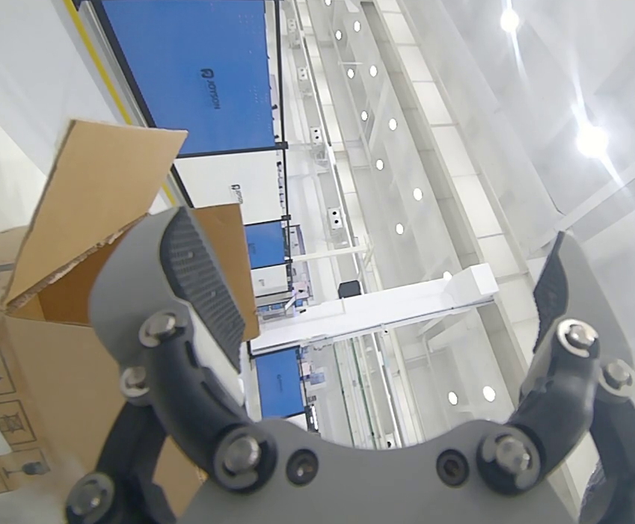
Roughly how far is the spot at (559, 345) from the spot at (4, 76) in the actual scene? 2.04 m
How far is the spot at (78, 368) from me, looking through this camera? 0.24 m
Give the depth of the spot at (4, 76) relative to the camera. 1.46 m
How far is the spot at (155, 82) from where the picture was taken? 2.60 m
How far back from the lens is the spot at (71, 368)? 0.24 m
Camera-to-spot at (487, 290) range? 5.12 m
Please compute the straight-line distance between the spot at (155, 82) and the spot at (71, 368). 2.91 m
